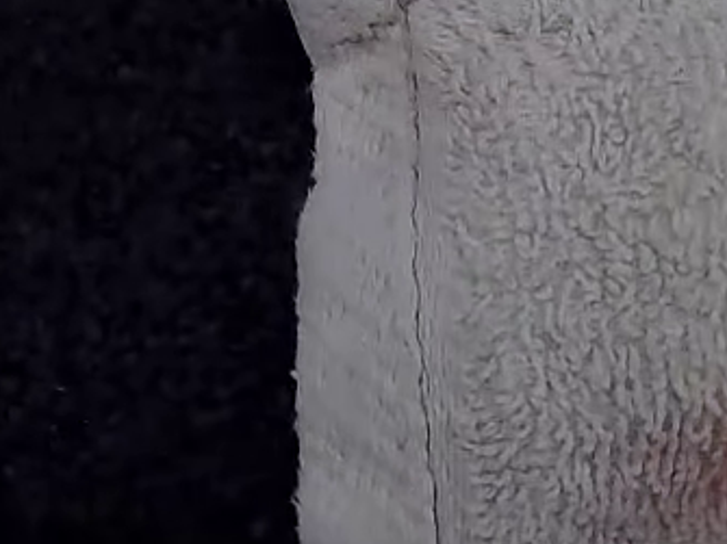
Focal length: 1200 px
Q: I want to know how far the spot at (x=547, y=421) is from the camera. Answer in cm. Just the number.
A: 11.3
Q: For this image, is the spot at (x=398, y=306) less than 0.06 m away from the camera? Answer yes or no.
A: No.
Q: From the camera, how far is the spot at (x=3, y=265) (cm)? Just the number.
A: 12.0
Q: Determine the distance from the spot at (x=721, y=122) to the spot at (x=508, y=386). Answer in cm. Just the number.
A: 3.8
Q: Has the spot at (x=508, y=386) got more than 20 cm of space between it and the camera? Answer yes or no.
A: No.
